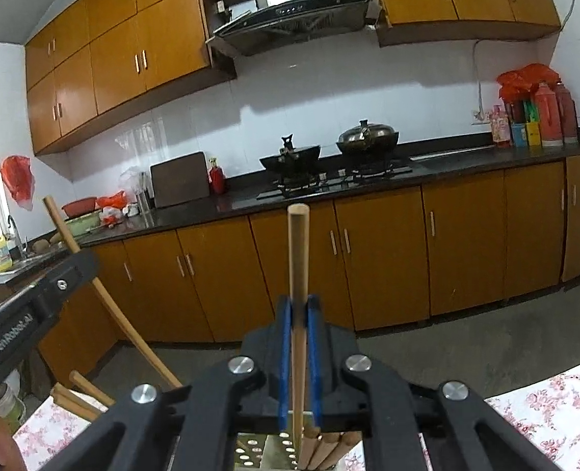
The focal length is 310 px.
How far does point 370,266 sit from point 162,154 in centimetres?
153.3

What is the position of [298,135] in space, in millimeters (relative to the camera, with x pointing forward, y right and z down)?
(1782, 48, -591)

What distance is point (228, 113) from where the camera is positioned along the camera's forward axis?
1813 millimetres

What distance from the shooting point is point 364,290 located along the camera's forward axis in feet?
4.620

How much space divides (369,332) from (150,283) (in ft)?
3.922

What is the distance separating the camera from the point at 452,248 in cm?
127.5

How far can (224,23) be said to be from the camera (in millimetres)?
1588

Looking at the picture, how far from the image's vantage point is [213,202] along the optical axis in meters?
1.681

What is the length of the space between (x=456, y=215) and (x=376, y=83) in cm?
91.5

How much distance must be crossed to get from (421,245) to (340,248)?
366mm

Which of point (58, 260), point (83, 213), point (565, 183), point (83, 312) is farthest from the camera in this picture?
point (83, 213)

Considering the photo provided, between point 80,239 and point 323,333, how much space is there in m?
2.136

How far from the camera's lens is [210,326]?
1612 mm

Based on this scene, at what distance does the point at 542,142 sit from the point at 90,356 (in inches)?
115.14

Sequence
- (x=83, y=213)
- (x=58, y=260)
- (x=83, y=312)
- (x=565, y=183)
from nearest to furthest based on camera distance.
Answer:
1. (x=565, y=183)
2. (x=58, y=260)
3. (x=83, y=312)
4. (x=83, y=213)

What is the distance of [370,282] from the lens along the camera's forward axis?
139.0cm

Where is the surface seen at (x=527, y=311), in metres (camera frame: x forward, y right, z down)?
(1.241, 1.217, 0.402)

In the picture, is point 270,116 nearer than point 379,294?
No

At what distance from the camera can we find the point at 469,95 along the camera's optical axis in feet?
5.003

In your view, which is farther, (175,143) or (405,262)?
(175,143)

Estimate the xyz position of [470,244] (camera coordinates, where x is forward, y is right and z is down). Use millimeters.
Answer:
(1254, 815, 44)

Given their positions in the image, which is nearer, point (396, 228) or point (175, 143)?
point (396, 228)

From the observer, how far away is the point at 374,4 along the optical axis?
1.179 m
